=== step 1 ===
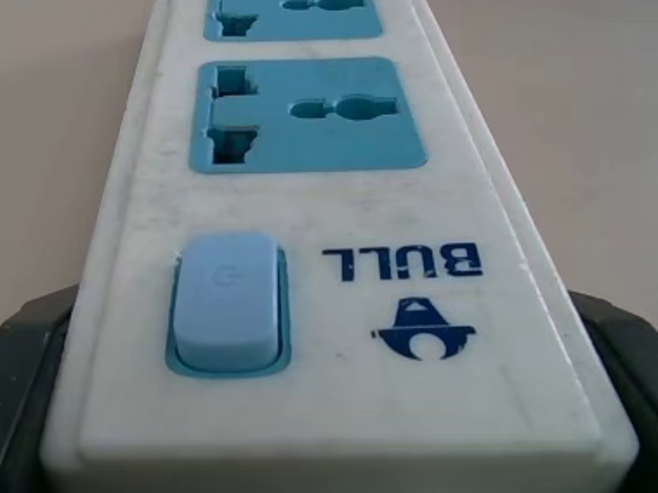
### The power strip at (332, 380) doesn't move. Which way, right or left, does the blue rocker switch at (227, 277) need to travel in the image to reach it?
right

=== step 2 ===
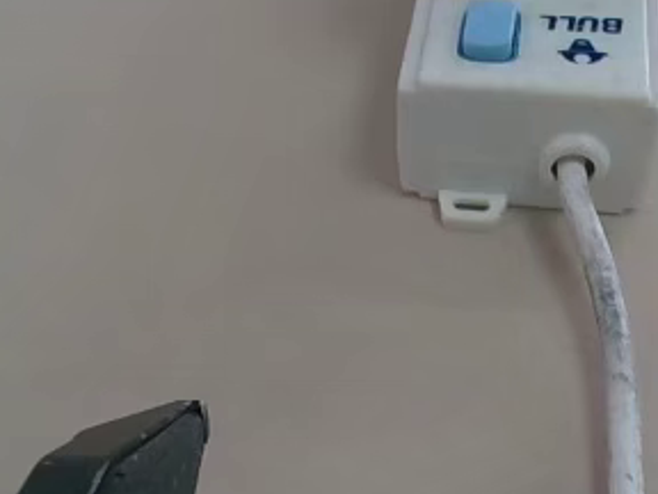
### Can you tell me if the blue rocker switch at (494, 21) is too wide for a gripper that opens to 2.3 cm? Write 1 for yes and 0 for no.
0

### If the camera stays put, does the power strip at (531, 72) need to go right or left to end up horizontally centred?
left

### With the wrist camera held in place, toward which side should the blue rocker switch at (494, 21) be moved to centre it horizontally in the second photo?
left

